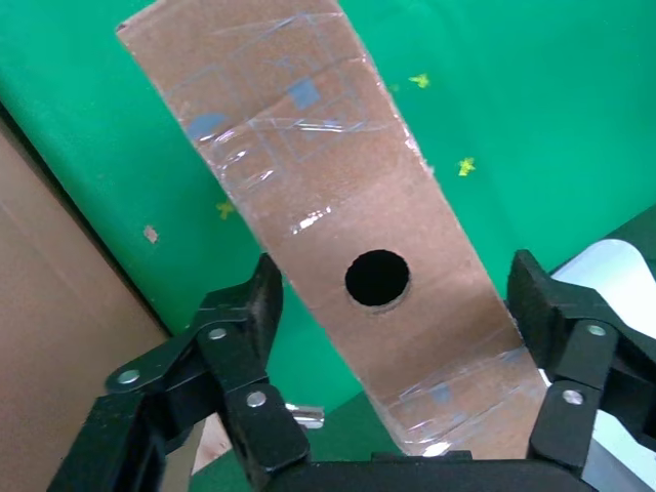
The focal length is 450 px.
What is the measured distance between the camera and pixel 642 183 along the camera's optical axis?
1.352 ft

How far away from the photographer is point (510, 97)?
372mm

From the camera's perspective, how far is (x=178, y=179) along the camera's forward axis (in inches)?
13.50

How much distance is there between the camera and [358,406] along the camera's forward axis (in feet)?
1.39

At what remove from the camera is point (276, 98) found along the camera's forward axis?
0.12m

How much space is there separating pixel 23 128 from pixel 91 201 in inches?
2.43

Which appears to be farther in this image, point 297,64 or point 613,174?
point 613,174

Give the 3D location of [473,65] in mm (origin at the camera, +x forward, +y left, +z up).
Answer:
(360, -120, 150)

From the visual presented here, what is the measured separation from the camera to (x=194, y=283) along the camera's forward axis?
0.36 metres

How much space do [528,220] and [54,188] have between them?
38.8cm

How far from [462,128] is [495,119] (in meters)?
0.03

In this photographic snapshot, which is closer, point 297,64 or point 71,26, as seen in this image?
point 297,64

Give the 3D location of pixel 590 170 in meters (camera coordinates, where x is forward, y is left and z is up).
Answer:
(0.401, -0.249, 0.071)

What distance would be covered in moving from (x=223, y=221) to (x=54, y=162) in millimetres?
119

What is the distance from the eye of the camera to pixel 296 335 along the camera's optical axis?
389 millimetres

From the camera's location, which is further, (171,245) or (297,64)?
(171,245)

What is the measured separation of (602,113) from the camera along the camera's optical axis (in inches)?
15.32

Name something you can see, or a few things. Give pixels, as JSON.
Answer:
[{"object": "taped box", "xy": [330, 175]}]
